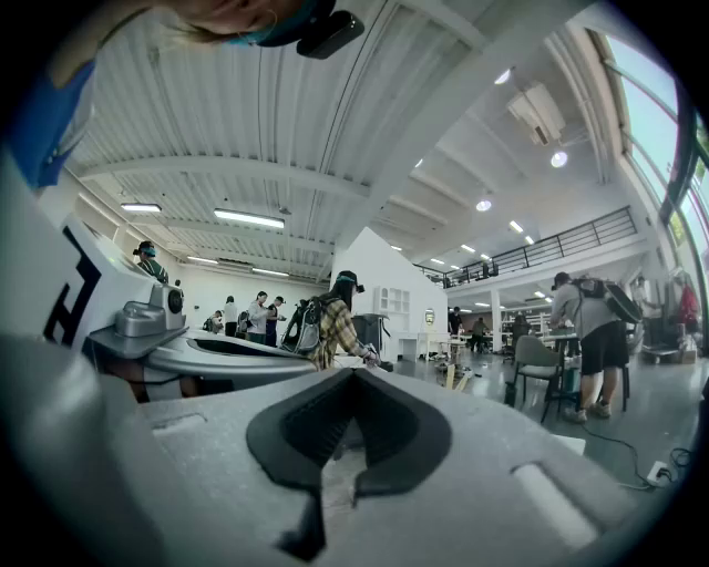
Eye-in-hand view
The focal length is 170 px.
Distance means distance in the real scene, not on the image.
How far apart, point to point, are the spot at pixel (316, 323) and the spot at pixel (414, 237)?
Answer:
Estimated: 912.3 cm.
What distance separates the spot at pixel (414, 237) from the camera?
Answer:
903.1 cm from the camera.
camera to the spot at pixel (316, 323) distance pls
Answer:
Looks like 119.7 cm.
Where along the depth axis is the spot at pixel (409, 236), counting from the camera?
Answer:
It's 889.6 cm away.
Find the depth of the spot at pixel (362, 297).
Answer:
Its depth is about 407.4 cm.
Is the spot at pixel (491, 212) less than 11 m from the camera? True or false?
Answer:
true
